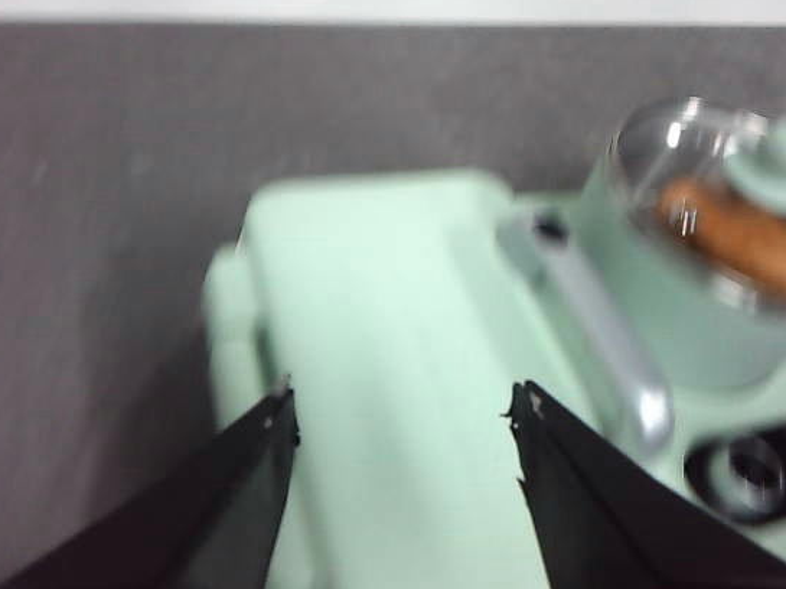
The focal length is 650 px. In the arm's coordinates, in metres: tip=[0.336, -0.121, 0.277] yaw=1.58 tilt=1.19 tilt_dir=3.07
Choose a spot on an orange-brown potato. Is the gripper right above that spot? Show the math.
Orange-brown potato: at (737, 230)
Spot straight below the gripper: below the image
Gap right in the image ≈ 0.192 m
Gap up in the image ≈ 0.187 m
Image right, in the arm's axes = (cos(yaw), sin(yaw)) = (cos(1.58), sin(1.58)) = (-0.009, 1.000)
Image up, in the arm's axes = (-sin(yaw), cos(yaw)) = (-1.000, -0.009)
Move = gap right · image right + gap up · image up = 0.192 · (-0.009, 1.000) + 0.187 · (-1.000, -0.009) = (-0.189, 0.190) m
Goal = tip + move = (0.336, -0.121) + (-0.189, 0.190) = (0.147, 0.069) m
Distance to move = √((-0.189)² + 0.190²) = 0.268 m
Lined up (within 0.02 m)? 0.268 ≥ 0.02, so no
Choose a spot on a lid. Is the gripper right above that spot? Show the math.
Lid: at (664, 146)
Spot straight below the gripper: below the image
Gap right in the image ≈ 0.174 m
Gap up in the image ≈ 0.261 m
Image right, in the arm's axes = (cos(yaw), sin(yaw)) = (cos(1.58), sin(1.58)) = (-0.009, 1.000)
Image up, in the arm's axes = (-sin(yaw), cos(yaw)) = (-1.000, -0.009)
Move = gap right · image right + gap up · image up = 0.174 · (-0.009, 1.000) + 0.261 · (-1.000, -0.009) = (-0.263, 0.172) m
Goal = tip + move = (0.336, -0.121) + (-0.263, 0.172) = (0.073, 0.051) m
Distance to move = √((-0.263)² + 0.172²) = 0.314 m
Lined up (within 0.02 m)? 0.314 ≥ 0.02, so no
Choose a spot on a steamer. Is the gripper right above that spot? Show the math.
Steamer: at (655, 312)
Spot straight below the gripper: below the image
Gap right in the image ≈ 0.152 m
Gap up in the image ≈ 0.156 m
Image right, in the arm's axes = (cos(yaw), sin(yaw)) = (cos(1.58), sin(1.58)) = (-0.009, 1.000)
Image up, in the arm's axes = (-sin(yaw), cos(yaw)) = (-1.000, -0.009)
Move = gap right · image right + gap up · image up = 0.152 · (-0.009, 1.000) + 0.156 · (-1.000, -0.009) = (-0.157, 0.151) m
Goal = tip + move = (0.336, -0.121) + (-0.157, 0.151) = (0.179, 0.030) m
Distance to move = √((-0.157)² + 0.151²) = 0.218 m
Lined up (within 0.02 m)? 0.218 ≥ 0.02, so no
